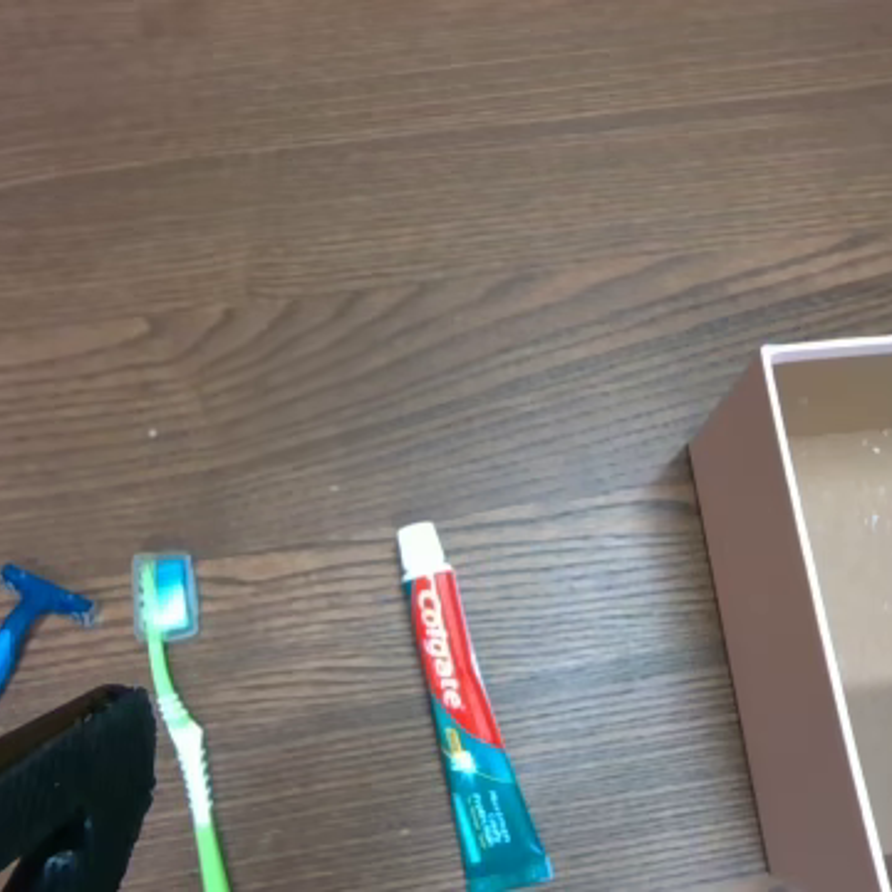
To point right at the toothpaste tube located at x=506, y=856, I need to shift 0.9 centimeters left and 19.9 centimeters down.
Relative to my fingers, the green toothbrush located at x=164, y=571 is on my left.
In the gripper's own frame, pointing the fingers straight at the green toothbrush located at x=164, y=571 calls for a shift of 15.1 centimeters left and 11.8 centimeters down.
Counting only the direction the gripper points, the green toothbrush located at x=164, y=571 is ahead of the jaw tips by 20.2 centimeters.
